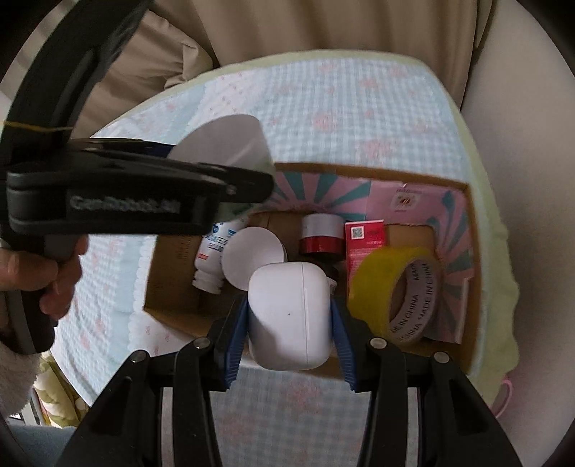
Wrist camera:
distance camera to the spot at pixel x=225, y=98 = 40.7 cm
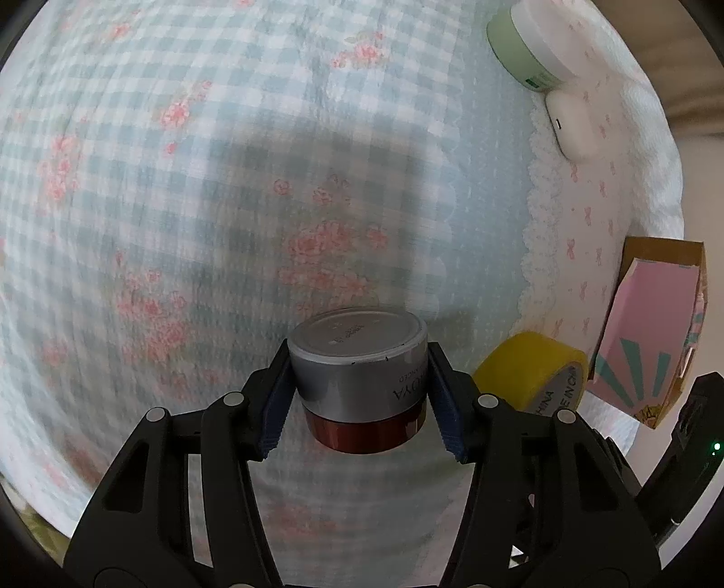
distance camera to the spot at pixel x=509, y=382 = 11.9 cm
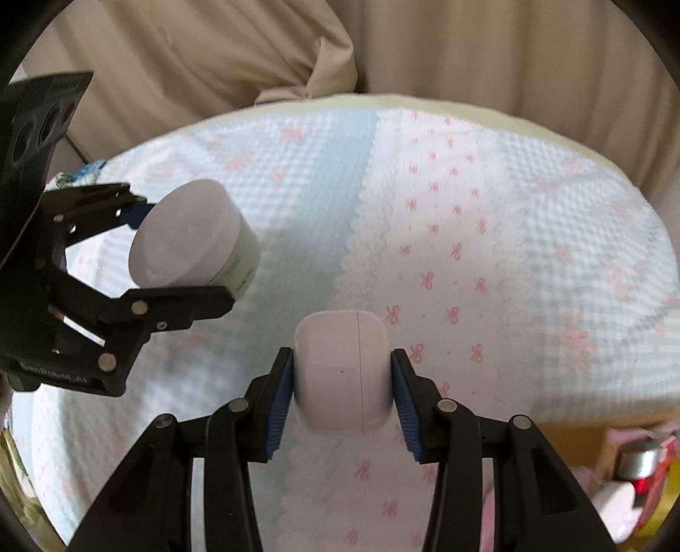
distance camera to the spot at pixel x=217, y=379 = 21.9 cm
